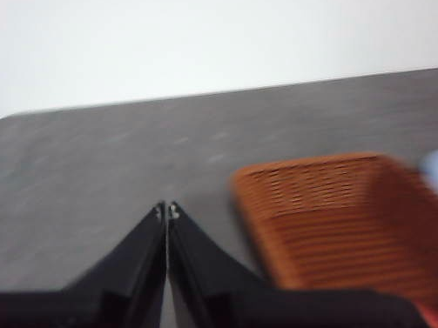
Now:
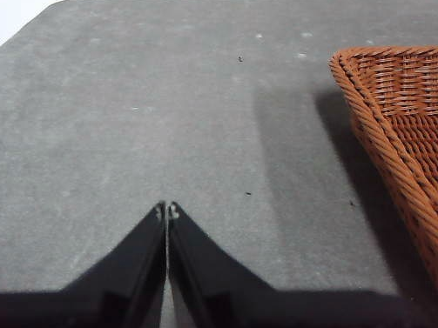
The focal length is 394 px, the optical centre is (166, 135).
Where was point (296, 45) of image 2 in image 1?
[211, 148]
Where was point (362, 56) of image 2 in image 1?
[258, 172]
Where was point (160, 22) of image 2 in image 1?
[96, 133]
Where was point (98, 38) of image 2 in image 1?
[43, 157]
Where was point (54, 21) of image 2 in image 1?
out of view
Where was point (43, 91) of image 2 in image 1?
out of view
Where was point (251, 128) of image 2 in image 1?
hidden
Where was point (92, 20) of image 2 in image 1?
[35, 137]
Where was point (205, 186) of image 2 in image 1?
hidden
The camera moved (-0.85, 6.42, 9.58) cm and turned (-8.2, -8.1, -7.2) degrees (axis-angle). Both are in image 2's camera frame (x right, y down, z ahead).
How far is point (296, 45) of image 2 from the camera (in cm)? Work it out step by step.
In image 1: (211, 148)
Lens distortion: small
Without the rotation = (211, 148) rotated by (8.2, 8.1, 7.2) degrees = (271, 100)
Disparity in y = 100 - 45 = 55 px
Pixels from centre = 100 - 135 = -35 px
Depth = (focal length · move down - pixels from centre · move ahead) / disparity = (394 · 6.42 - (-35) · 9.58) / 55 = (2529.48 - (-335.3)) / 55 = 2864.78 / 55 = 52.1 cm
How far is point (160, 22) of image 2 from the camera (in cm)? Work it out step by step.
In image 1: (96, 133)
Lens distortion: small
Without the rotation = (96, 133) rotated by (8.2, 8.1, 7.2) degrees = (156, 71)
Disparity in y = 71 - 22 = 49 px
Pixels from centre = 71 - 135 = -64 px
Depth = (focal length · move down - pixels from centre · move ahead) / disparity = (394 · 6.42 - (-64) · 9.58) / 49 = (2529.48 - (-613.12)) / 49 = 3142.6 / 49 = 64.1 cm
